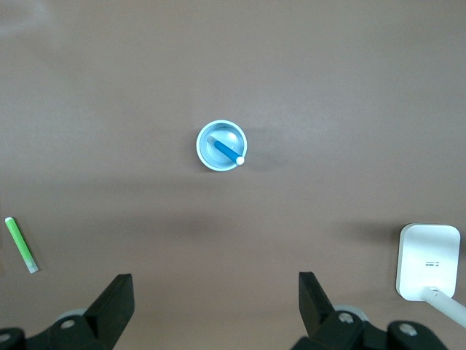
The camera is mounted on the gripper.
Report the horizontal and vertical correction that brings the gripper in line with the blue marker seen at (227, 151). Use mm. Leave out the unit. Use signs: + is left and down.
[-1, -64]
How far must the end effector move forward until its tips are level with the blue marker seen at (227, 151)? Use mm. Leave out the unit.
362
